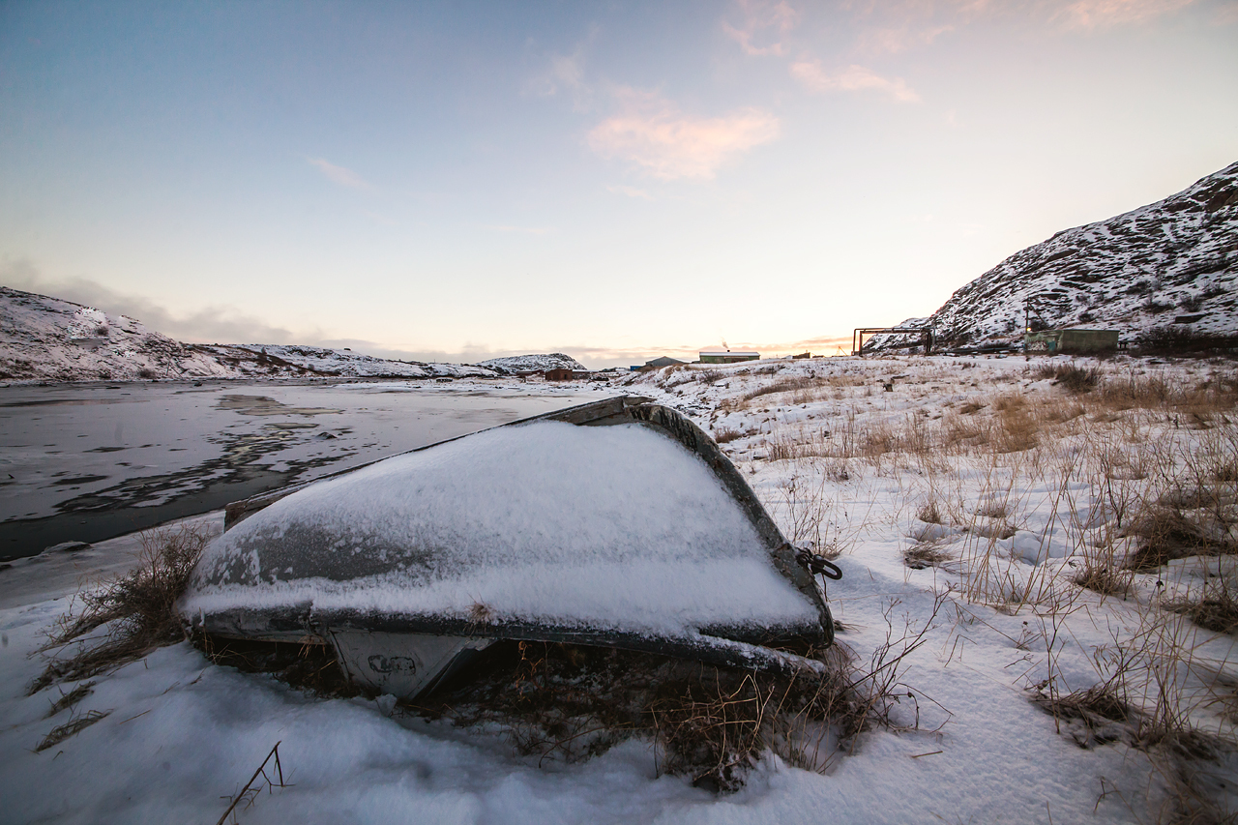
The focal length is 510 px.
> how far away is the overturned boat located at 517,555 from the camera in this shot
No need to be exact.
approximately 2.0 metres
